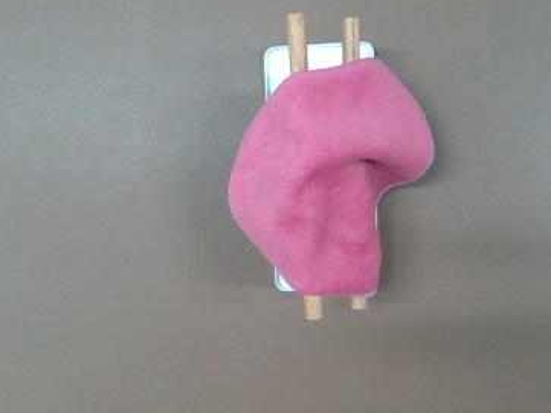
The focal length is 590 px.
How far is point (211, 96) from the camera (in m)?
0.59
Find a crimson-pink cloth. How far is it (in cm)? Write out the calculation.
Pixel: (341, 133)
Endpoints: (283, 274), (376, 59)
Apparent size = √((376 − 283)² + (274 − 59)²) = 234 px
Real size ≈ 19.2 cm
Depth = focal length × real size / apparent size = 590 × 19.2 / 234 = 48.4 cm
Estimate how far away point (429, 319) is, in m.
0.62
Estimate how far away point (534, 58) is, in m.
0.57
